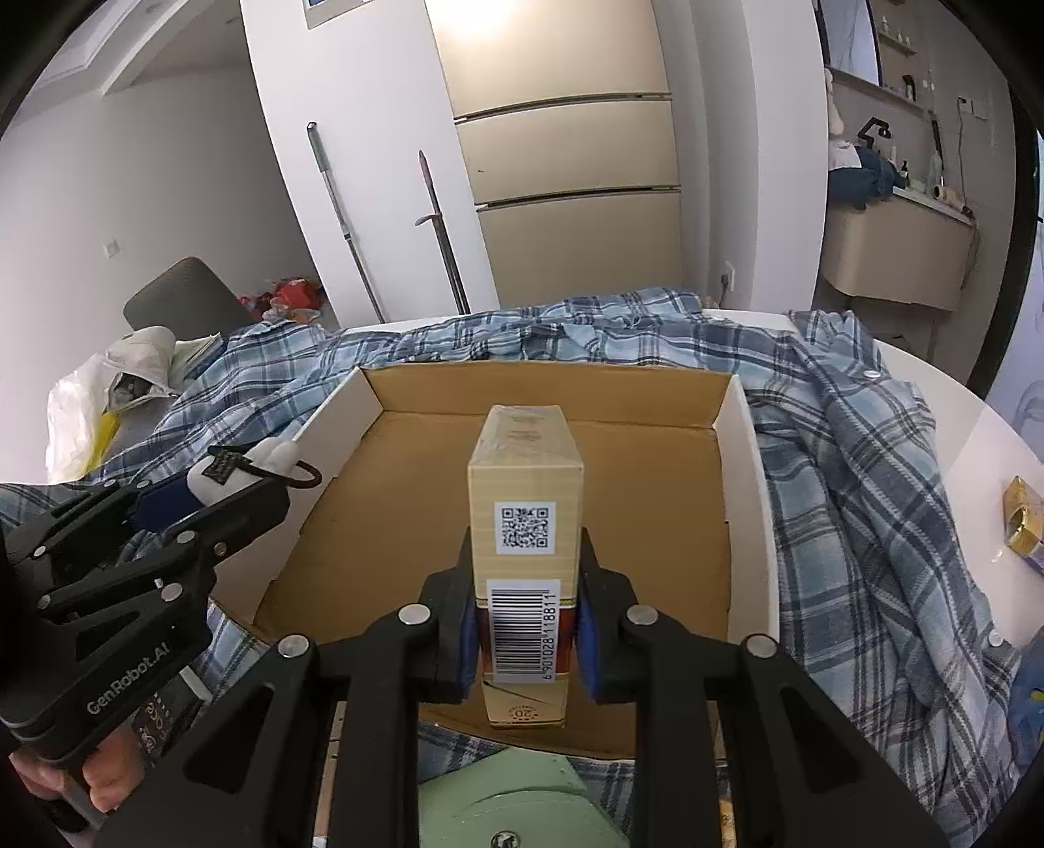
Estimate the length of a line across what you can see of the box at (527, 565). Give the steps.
Physical size ≈ 2.3 cm
Opposite edges: (472, 565), (577, 565)
Apparent size = 577 - 472 = 105 px
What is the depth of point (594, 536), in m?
0.184
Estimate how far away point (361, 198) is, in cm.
133.2
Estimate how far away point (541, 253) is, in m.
0.983
